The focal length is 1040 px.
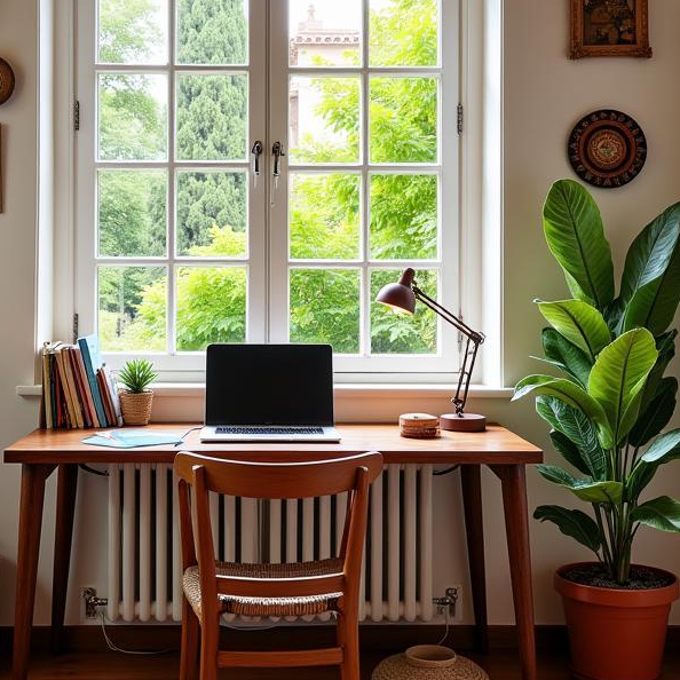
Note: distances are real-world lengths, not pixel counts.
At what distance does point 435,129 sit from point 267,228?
2.24ft

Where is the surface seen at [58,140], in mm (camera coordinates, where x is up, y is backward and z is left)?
(686, -3488, 967)

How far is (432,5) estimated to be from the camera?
11.8 ft

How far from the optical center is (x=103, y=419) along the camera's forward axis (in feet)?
10.8

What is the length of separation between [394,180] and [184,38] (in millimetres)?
881

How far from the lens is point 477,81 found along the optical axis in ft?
11.8

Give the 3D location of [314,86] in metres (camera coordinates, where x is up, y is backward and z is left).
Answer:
(0.88, -3.57, 0.09)

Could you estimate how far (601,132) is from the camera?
342 centimetres

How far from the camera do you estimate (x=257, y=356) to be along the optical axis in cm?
331

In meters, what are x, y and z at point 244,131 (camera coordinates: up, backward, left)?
(0.73, -3.56, 0.33)

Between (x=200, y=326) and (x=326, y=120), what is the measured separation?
0.84 m

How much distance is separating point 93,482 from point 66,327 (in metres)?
0.54

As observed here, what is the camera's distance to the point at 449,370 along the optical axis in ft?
11.9

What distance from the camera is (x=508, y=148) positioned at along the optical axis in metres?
3.42

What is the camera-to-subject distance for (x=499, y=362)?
3.49 m

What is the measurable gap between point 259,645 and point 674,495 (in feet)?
4.74

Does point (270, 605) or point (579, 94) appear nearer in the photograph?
point (270, 605)

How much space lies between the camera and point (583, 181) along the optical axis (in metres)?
3.44

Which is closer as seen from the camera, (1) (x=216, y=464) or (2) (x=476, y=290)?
(1) (x=216, y=464)

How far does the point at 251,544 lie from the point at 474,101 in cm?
167

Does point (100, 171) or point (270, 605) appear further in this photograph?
point (100, 171)
